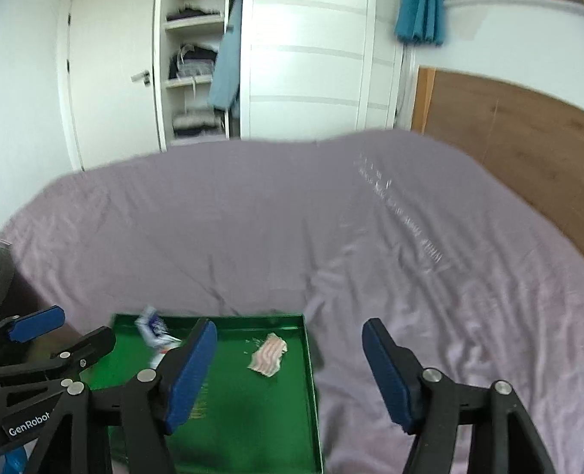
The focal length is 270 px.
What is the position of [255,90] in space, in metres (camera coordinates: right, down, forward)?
(-0.189, -0.776, 1.236)

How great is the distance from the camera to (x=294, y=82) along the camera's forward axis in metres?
1.24

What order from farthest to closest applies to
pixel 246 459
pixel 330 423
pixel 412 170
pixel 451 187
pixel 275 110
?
pixel 275 110 > pixel 412 170 > pixel 451 187 > pixel 330 423 > pixel 246 459

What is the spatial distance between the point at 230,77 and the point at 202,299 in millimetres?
1227

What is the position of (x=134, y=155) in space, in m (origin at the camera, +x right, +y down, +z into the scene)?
(-1.265, -0.686, 1.801)

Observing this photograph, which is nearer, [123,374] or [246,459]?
[246,459]

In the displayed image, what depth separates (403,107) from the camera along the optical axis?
1363 mm

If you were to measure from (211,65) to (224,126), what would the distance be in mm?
386

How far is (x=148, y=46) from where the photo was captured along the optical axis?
1328 millimetres

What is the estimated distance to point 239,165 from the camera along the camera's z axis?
84.6 centimetres

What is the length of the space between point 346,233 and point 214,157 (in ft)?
1.99

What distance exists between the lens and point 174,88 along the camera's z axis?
1.32 meters

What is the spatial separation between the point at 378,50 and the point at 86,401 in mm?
1687

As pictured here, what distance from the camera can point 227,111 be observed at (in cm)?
131.7

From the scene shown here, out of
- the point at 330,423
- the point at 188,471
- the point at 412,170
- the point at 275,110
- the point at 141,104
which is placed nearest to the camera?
the point at 188,471

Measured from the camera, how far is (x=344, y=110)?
1.36 metres

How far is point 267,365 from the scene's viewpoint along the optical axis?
316 mm

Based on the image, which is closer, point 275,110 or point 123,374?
point 123,374

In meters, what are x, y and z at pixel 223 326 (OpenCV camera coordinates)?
(-0.100, 0.131, 0.364)

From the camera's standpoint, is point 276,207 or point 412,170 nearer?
point 276,207

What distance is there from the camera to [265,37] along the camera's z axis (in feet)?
3.49

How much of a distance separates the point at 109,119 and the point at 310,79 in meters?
1.57

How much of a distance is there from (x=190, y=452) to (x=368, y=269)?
40.1cm
